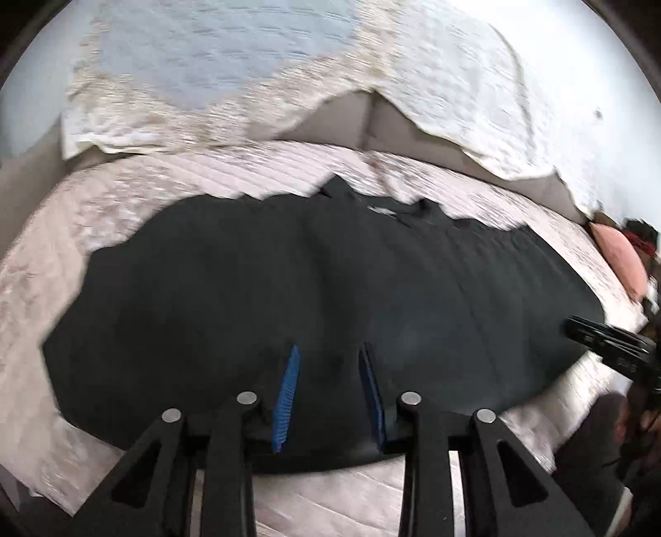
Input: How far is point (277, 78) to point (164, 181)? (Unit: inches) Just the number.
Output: 10.7
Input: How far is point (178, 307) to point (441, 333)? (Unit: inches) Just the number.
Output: 7.3
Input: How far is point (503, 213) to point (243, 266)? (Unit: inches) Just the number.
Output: 21.8
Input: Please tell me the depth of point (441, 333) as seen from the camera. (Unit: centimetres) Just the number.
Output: 17.0
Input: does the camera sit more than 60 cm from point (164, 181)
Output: no
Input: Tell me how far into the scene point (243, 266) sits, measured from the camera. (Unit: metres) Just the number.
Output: 0.177
